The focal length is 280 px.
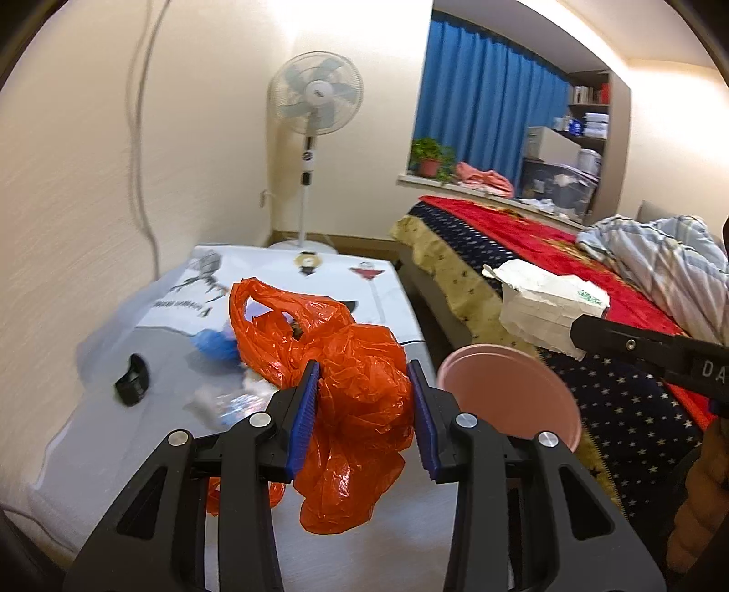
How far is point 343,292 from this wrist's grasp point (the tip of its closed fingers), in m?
0.415

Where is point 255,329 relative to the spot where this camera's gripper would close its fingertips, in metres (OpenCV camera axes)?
(-0.055, -0.018, 0.004)

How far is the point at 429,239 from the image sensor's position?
976mm

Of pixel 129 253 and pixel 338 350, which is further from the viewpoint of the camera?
pixel 129 253

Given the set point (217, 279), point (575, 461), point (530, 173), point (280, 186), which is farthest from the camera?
point (530, 173)

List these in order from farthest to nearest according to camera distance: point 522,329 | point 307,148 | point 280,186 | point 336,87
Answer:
point 280,186, point 307,148, point 336,87, point 522,329

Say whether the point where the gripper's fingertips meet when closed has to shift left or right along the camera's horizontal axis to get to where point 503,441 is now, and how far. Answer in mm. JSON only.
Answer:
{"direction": "right", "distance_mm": 41}

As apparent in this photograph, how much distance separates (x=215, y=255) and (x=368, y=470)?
2.035 ft

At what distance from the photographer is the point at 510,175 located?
2209mm

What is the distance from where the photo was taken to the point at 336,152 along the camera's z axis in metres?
1.447

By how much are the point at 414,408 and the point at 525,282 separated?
113mm

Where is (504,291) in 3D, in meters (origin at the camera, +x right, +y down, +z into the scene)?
(0.088, -0.004, 0.163)

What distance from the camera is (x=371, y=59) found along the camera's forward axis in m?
1.180

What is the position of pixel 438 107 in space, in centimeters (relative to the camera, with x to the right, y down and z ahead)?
(60.7, -158.2, 189.5)

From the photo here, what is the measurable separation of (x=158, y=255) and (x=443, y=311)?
0.776 m

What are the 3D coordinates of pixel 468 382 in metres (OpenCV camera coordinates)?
(0.184, 0.150, 0.460)

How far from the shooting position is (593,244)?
78.3 cm

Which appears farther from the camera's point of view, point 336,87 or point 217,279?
point 336,87

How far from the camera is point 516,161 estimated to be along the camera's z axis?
2137 millimetres

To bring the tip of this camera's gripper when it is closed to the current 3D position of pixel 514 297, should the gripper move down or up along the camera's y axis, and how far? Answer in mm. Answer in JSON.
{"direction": "up", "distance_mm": 35}

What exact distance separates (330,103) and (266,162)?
43.1cm

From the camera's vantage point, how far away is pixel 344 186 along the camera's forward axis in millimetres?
1561

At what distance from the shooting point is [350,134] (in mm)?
1407

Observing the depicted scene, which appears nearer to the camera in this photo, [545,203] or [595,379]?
[595,379]

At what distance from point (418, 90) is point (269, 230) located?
1231mm

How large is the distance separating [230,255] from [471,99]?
7.872 feet

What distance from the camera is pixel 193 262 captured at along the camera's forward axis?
0.560m
